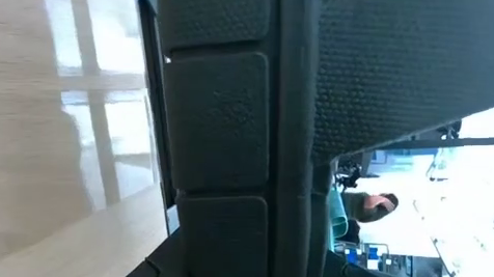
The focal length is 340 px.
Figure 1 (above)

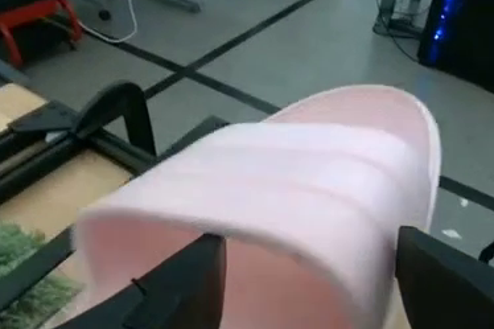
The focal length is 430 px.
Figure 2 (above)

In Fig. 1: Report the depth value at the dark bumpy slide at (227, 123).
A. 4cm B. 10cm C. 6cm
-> C.
